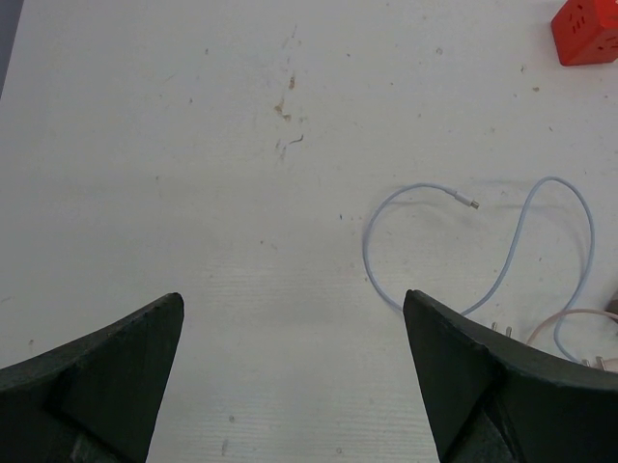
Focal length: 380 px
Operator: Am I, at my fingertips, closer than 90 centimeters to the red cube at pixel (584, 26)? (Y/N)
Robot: Y
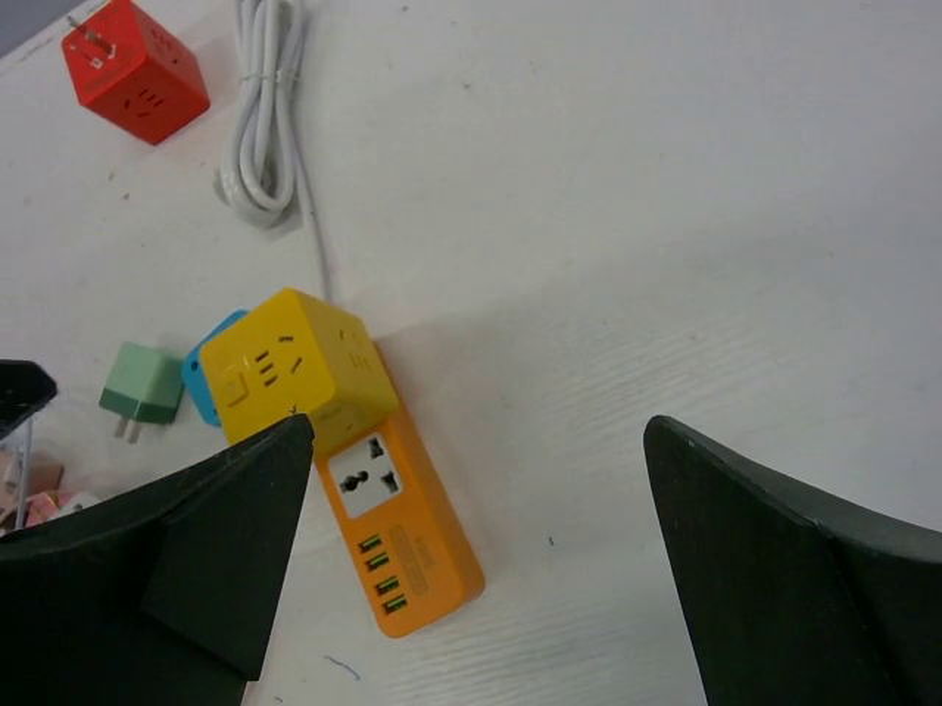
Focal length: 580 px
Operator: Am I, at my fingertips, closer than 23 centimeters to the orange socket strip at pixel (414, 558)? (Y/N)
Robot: Y
